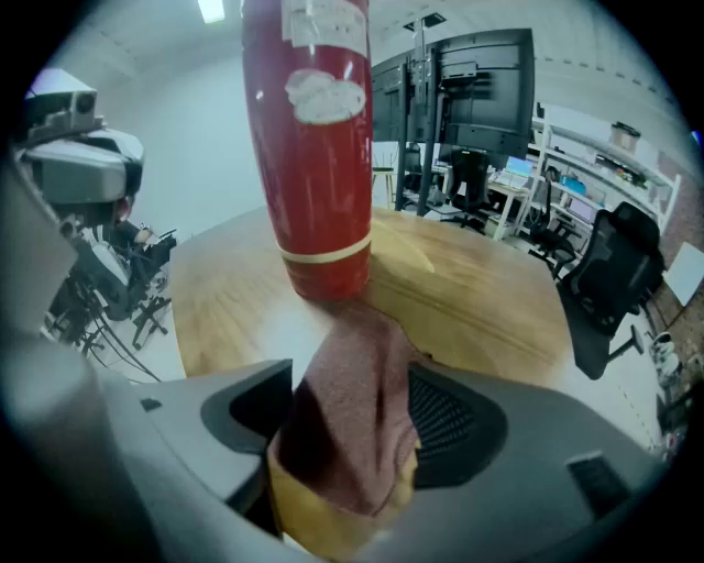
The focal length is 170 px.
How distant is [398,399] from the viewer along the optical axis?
0.343 ft

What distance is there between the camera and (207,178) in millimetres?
491

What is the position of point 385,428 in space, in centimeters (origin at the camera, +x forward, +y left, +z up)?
(9.4, -2.5, -10.7)

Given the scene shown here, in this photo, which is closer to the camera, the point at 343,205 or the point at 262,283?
the point at 343,205

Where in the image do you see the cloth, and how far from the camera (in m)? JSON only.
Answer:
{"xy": [358, 329], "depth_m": 0.179}

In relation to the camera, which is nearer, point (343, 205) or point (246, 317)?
point (343, 205)

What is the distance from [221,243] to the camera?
0.41 m

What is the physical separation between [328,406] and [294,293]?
168 mm

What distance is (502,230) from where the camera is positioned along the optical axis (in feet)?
5.07

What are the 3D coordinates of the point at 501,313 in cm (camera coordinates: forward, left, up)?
(18.2, -21.0, -4.8)

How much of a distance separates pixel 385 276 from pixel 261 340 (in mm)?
196

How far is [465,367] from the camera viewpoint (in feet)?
0.46

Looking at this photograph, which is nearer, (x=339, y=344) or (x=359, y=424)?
(x=359, y=424)

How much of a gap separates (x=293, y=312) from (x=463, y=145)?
40.91 inches

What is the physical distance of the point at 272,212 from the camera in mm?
155

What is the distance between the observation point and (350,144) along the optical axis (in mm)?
117

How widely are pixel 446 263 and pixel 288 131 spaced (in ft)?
0.97

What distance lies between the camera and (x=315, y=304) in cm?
22.0
